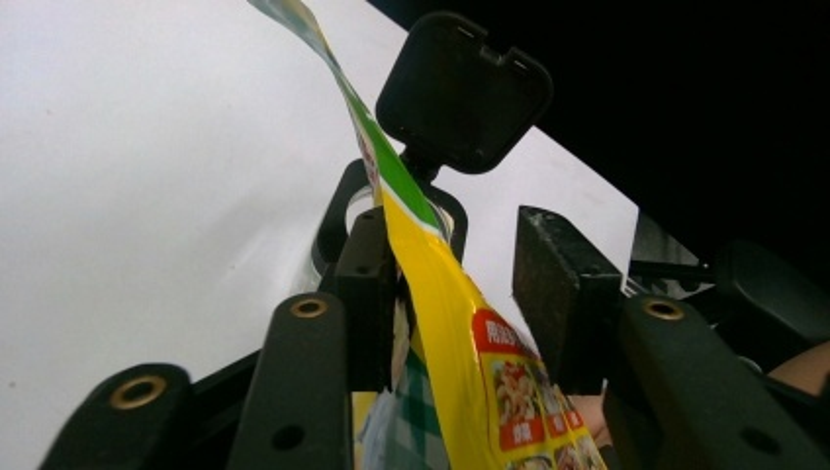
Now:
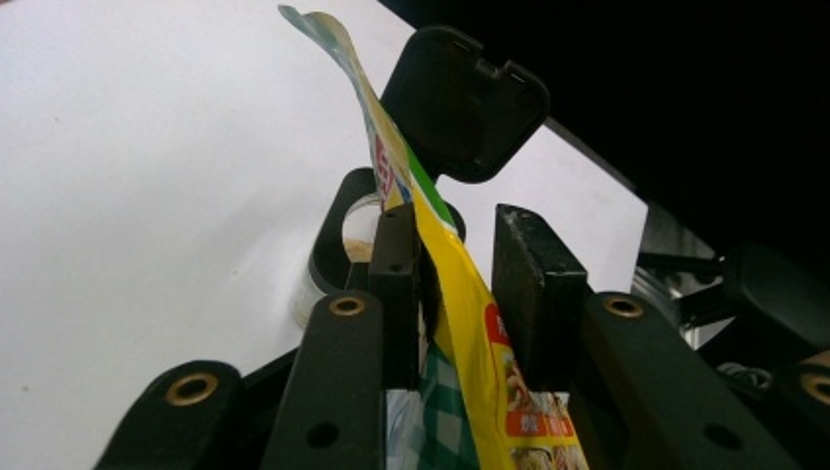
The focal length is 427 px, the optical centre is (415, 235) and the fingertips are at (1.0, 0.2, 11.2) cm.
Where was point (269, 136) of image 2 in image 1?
[266, 132]
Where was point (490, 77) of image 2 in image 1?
[494, 64]
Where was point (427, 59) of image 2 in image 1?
[432, 46]
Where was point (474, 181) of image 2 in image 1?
[476, 172]
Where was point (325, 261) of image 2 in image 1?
[330, 249]
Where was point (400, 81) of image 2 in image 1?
[403, 69]
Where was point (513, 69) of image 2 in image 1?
[517, 55]
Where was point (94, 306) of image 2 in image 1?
[86, 300]
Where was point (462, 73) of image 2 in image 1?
[467, 60]
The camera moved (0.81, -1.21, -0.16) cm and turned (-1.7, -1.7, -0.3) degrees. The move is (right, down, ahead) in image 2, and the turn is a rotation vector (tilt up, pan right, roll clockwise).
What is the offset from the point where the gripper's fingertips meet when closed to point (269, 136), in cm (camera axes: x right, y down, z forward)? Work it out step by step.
Match in image 1: (266, 132)
Lens distortion: small
With the camera's turn undone = (266, 132) rotated by (1.7, 1.7, 0.3) degrees = (280, 119)
Parallax in y = 119 − 136 = -17 px
Pixels from centre = 119 − 235 = -116 px
Depth = (focal length × move down − pixels from centre × move ahead) ÷ parallax = (427 × (-1.21) − (-116) × (-0.16)) ÷ (-17) = (-516.67 − 18.56) ÷ (-17) = -535.23 ÷ (-17) = 31.5 cm
Right of the camera = (x − centre x) × depth ÷ focal length = (269 − 415) × 31.5 ÷ 427 = -10.8 cm
Down from the camera = (y − centre y) × depth ÷ focal length = (136 − 235) × 31.5 ÷ 427 = -7.3 cm
From the fingertips = (right, down, depth) − fingertips = (-10.8, -7.3, 31.5) − (1.0, 0.2, 11.2) = (-11.8, -7.5, 20.3) cm
Between the fingers? no
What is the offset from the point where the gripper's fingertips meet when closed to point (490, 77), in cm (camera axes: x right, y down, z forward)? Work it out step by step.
Match in image 1: (494, 64)
Lens distortion: small
With the camera's turn undone = (494, 64) rotated by (1.7, 1.7, 0.3) degrees = (509, 48)
Parallax in y = 48 − 77 = -29 px
Pixels from centre = 48 − 235 = -187 px
Depth = (focal length × move down − pixels from centre × move ahead) ÷ parallax = (427 × (-1.21) − (-187) × (-0.16)) ÷ (-29) = (-516.67 − 29.92) ÷ (-29) = -546.59 ÷ (-29) = 18.8 cm
Right of the camera = (x − centre x) × depth ÷ focal length = (490 − 415) × 18.8 ÷ 427 = 3.3 cm
Down from the camera = (y − centre y) × depth ÷ focal length = (77 − 235) × 18.8 ÷ 427 = -7.0 cm
From the fingertips = (right, down, depth) − fingertips = (3.3, -7.0, 18.8) − (1.0, 0.2, 11.2) = (2.3, -7.2, 7.6) cm
Between the fingers? no
